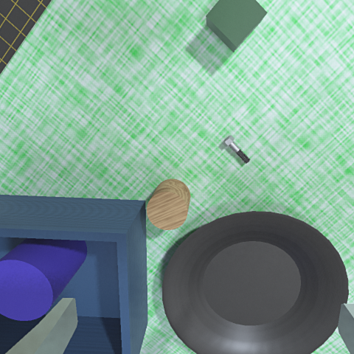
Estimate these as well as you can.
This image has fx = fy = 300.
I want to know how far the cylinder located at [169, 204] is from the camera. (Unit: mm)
210 mm
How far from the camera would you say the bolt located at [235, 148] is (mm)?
220 mm
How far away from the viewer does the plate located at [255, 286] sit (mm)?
252 mm
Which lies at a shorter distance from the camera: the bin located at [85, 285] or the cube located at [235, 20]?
the cube
